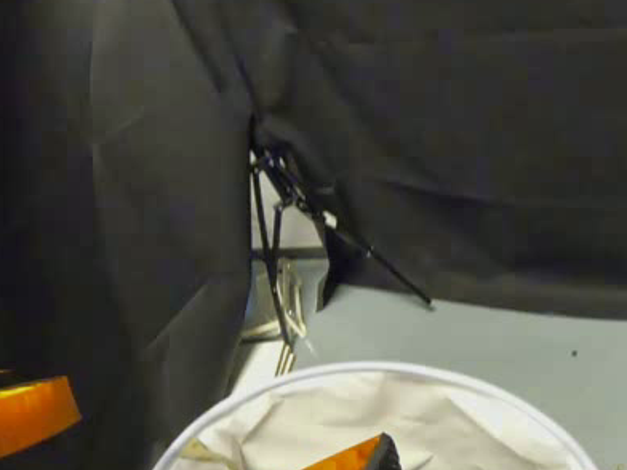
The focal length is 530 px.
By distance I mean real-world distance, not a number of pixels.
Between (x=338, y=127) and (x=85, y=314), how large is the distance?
2.111 ft

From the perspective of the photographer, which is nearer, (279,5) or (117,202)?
(279,5)

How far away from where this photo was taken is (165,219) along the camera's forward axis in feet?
3.496

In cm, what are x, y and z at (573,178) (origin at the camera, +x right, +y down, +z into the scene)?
(42.6, -10.7, 76.3)

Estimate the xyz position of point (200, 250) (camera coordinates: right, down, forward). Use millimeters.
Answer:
(-253, 39, 1117)

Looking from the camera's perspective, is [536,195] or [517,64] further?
[536,195]

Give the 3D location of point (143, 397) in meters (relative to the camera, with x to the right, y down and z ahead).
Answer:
(-0.381, 0.368, 0.985)

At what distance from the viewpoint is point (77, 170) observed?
3.080ft

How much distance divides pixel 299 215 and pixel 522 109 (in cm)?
62.5

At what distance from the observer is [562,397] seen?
2.780ft

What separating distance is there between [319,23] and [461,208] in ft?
1.537

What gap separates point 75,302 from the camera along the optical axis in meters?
0.920

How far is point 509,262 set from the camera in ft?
3.225

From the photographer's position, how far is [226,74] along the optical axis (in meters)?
0.933

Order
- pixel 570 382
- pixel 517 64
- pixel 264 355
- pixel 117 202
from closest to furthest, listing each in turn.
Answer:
pixel 517 64 < pixel 570 382 < pixel 117 202 < pixel 264 355

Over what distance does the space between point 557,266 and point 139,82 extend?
36.42 inches

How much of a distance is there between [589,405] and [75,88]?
3.926 feet

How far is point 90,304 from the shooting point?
0.943m

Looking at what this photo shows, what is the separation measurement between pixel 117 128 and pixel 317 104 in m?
0.411

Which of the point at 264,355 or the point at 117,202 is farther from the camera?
the point at 264,355

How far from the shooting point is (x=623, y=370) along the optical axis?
0.826 metres

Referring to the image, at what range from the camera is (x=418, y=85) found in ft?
2.592

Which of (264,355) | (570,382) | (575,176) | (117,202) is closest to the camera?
(575,176)
